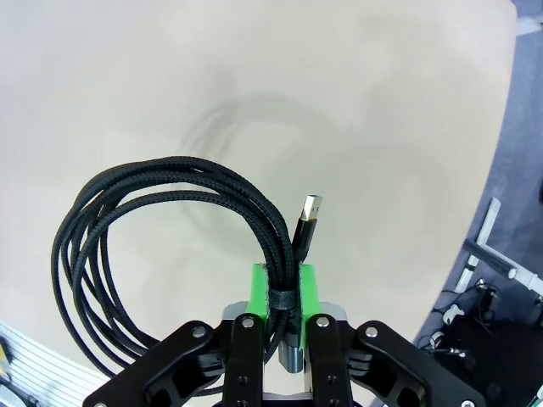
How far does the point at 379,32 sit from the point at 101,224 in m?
0.26

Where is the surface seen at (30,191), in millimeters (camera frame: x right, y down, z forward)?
(-252, -22, 248)

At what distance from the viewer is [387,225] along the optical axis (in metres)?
0.28

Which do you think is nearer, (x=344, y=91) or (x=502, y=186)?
(x=344, y=91)

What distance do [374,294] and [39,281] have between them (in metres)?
0.37

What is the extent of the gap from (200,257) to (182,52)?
18.2 centimetres

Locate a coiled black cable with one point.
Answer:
(162, 230)

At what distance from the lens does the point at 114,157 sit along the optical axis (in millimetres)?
246

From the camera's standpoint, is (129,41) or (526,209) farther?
(526,209)

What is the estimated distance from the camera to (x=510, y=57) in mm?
236

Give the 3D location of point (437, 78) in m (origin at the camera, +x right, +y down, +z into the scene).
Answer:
(0.155, -0.126, 0.242)

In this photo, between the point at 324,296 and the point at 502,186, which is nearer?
the point at 324,296

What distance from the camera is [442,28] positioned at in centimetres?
22.9

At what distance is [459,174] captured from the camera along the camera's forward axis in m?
0.27

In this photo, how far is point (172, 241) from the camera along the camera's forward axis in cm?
26.8

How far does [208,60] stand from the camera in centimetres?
23.1

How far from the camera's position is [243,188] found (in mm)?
129

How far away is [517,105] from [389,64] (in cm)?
142.7
